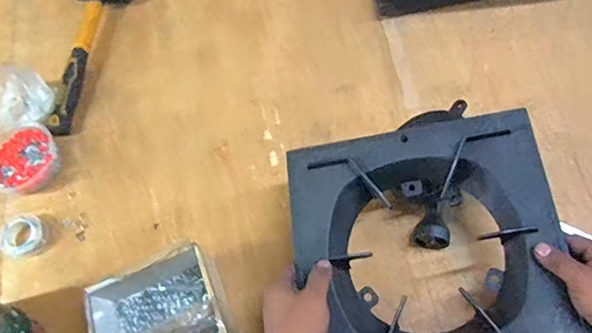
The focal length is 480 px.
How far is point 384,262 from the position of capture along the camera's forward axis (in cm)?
62.9

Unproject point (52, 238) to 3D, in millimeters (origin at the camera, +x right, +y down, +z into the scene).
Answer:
(-346, 105, 711)

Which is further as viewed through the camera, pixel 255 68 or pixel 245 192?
pixel 255 68

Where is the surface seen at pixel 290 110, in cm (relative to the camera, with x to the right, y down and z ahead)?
(-0.7, -8.7, 76.4)

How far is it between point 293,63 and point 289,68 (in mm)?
12

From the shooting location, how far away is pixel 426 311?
1.970 ft

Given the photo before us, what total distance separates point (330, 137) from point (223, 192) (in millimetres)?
180

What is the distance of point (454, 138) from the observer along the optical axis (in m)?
0.574

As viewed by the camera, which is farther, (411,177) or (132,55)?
(132,55)

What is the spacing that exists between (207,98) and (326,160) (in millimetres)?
289

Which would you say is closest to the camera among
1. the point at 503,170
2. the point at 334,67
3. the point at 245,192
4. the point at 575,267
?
the point at 575,267

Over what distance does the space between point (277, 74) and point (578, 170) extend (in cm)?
48.8

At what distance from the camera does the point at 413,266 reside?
0.629 m

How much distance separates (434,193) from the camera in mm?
587

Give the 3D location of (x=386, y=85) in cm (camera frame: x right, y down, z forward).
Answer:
(14.7, -13.0, 76.8)

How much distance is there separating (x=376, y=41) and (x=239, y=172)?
31.9 centimetres

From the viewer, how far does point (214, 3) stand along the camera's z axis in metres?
0.885

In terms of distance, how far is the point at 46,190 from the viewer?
2.447ft

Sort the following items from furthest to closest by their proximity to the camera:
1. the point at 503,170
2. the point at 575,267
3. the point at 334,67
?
the point at 334,67
the point at 503,170
the point at 575,267

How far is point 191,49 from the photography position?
0.843 meters

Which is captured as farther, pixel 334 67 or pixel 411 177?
pixel 334 67

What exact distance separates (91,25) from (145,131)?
0.772 feet

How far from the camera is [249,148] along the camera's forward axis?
74.5cm
